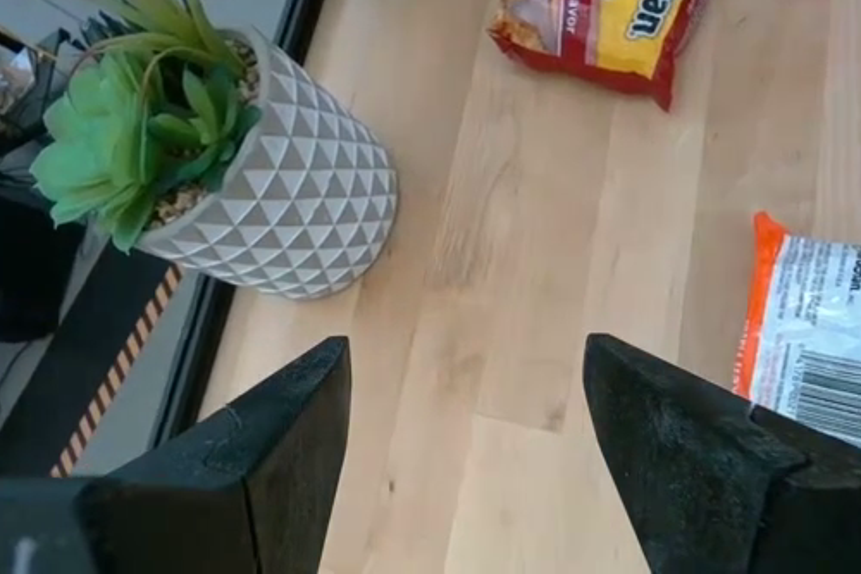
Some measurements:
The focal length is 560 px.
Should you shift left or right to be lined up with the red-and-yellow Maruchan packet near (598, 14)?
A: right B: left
A
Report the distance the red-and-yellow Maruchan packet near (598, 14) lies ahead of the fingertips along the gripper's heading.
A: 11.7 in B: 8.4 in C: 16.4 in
B
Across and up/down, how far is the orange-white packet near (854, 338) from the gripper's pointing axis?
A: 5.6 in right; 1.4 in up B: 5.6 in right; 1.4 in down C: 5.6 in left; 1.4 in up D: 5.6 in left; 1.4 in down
B
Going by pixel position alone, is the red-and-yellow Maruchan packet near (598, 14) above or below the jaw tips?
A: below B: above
B
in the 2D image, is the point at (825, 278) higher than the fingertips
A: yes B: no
A
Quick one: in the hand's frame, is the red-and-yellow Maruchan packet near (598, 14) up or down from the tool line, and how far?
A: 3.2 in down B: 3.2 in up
B
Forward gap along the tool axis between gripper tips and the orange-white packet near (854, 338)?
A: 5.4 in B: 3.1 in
B
